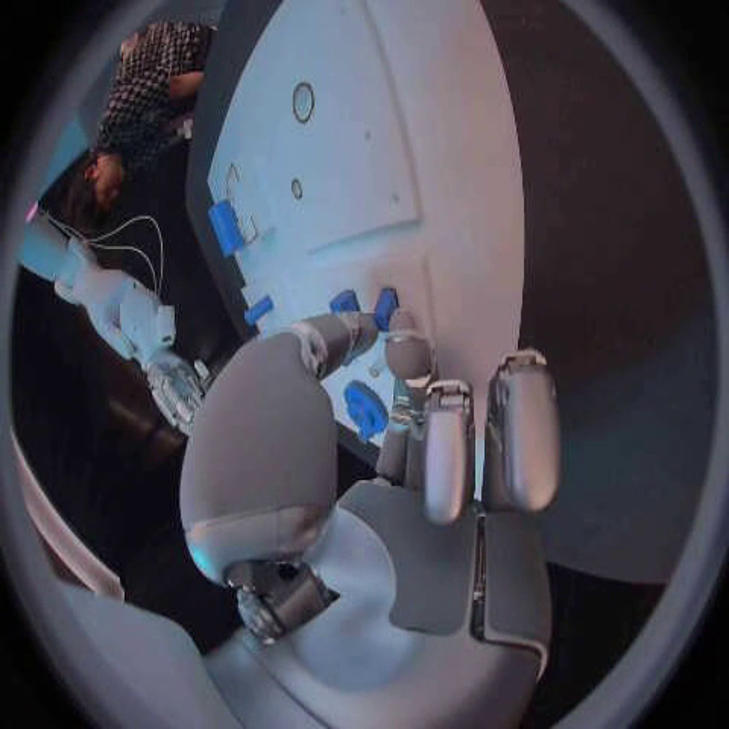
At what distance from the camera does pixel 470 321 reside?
110 millimetres

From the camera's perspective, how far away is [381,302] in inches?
4.76

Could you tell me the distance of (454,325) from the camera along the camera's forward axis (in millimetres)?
118

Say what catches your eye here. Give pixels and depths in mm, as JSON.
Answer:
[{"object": "pegs", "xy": [383, 304], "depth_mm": 120}]

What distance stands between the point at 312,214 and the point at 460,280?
4.29 inches

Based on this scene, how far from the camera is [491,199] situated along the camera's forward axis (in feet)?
0.238

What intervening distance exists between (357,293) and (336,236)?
36 mm

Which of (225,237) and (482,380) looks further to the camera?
(225,237)

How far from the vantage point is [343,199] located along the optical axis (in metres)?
0.110

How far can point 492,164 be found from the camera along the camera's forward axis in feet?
0.210

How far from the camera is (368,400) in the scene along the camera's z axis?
206 mm

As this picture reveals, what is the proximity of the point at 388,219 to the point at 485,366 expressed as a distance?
0.302ft

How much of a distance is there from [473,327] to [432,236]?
0.048 metres

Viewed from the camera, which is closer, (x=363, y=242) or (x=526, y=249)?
(x=526, y=249)

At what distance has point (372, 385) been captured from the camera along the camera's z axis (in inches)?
8.18

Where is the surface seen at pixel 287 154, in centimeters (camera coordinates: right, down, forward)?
(-5.7, -12.3, 11.3)

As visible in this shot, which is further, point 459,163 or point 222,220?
point 222,220

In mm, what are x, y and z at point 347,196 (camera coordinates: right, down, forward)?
(-12, -81, 107)
